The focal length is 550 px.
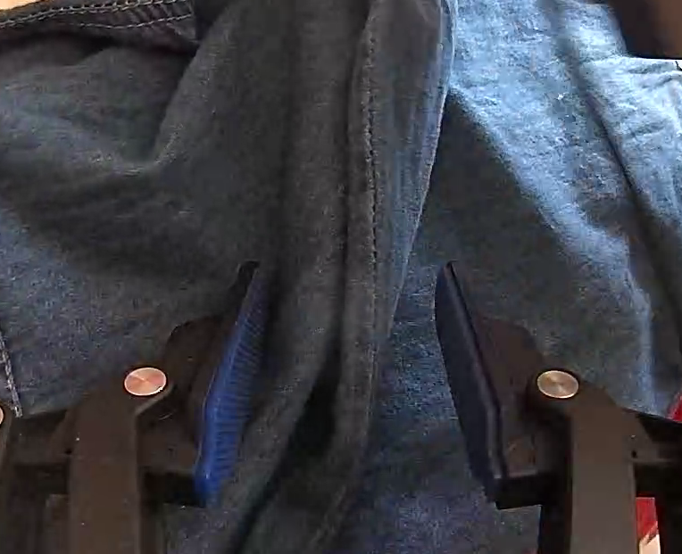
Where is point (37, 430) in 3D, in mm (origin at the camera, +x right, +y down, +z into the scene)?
(-46, 26, 74)

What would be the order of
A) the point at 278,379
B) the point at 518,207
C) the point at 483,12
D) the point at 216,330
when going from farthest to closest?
the point at 483,12, the point at 518,207, the point at 278,379, the point at 216,330

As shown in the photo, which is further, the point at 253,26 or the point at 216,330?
the point at 253,26

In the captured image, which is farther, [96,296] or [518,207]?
[518,207]

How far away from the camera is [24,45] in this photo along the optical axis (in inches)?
4.71

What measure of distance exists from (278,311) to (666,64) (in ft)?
0.689

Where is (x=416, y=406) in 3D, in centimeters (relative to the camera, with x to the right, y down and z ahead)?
(1.8, 3.2, 13.0)

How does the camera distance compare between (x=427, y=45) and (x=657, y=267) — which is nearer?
(x=427, y=45)

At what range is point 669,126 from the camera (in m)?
0.185

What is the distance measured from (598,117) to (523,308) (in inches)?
3.34

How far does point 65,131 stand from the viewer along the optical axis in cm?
11.0

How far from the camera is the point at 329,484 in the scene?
0.113 metres

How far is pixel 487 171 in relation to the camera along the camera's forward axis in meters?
0.151

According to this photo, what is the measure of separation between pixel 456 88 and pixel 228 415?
11.7cm

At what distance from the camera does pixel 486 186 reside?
15.0 cm

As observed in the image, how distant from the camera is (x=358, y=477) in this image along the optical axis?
12.2 centimetres

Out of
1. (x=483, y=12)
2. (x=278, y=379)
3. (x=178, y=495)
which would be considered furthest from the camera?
(x=483, y=12)

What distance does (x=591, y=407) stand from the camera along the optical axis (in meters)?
0.073

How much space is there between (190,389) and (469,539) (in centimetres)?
8.3

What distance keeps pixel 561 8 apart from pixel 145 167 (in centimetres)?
18.6

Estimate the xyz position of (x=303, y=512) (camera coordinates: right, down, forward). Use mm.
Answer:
(-8, 52, 111)

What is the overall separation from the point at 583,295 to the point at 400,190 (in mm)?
66

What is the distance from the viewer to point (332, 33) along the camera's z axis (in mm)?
124
